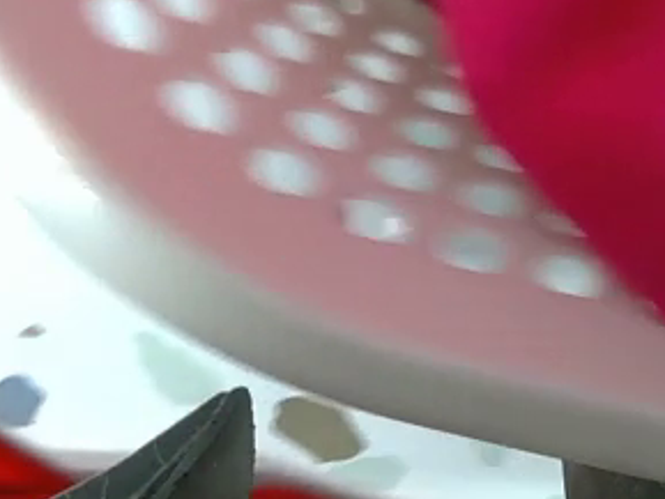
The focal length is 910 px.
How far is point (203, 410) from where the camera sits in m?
0.135

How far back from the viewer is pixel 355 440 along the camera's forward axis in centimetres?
20.2

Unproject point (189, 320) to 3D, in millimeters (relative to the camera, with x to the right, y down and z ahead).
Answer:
(-13, 7, 86)

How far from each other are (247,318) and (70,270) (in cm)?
12.2

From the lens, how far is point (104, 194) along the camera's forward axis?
0.277ft

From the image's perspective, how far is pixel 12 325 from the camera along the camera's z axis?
205 millimetres

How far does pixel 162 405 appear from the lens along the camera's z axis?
0.207m

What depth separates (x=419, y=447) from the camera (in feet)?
0.653

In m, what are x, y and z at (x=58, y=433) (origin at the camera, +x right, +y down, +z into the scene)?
(-0.064, 0.043, 0.215)

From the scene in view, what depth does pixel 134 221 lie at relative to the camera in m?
0.084

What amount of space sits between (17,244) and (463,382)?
0.138 meters

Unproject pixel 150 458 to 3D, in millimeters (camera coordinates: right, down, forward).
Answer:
(-22, 26, 113)

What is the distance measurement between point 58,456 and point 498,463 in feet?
0.340

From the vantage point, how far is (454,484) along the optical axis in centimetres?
20.2

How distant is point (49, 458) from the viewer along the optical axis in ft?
0.717

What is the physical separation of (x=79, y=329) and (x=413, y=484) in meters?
0.082
